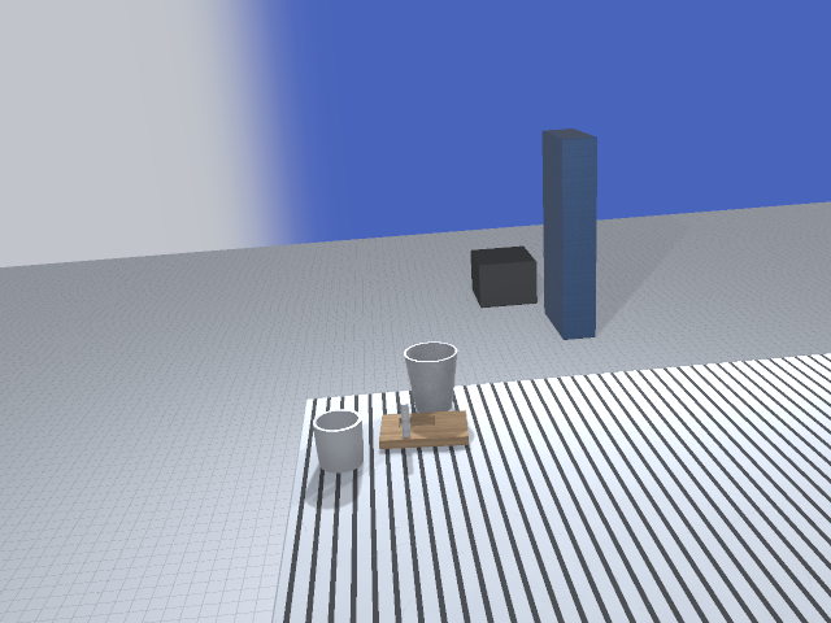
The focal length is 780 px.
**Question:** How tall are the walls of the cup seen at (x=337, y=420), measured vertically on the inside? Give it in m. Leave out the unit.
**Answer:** 0.06

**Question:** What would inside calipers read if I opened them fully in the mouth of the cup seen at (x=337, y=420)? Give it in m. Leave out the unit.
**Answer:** 0.06

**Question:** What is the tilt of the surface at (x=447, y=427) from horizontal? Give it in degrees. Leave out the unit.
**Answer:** 0

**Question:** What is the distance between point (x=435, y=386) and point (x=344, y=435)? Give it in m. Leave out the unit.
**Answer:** 0.19

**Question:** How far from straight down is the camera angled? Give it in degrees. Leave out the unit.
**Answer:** 71

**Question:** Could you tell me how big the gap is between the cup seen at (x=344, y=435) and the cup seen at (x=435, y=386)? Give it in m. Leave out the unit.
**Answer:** 0.13

